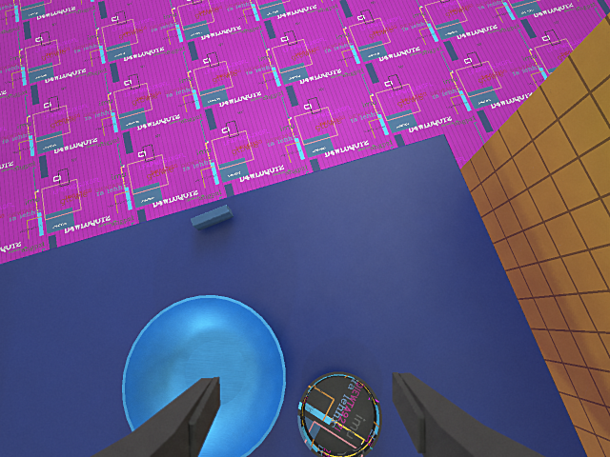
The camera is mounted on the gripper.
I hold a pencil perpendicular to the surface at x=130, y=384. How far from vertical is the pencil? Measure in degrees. around 66 degrees
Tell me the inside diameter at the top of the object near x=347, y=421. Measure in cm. around 9 cm
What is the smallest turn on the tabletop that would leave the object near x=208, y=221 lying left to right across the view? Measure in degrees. around 22 degrees
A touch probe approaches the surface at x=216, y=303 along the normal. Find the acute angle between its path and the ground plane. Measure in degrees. around 28 degrees
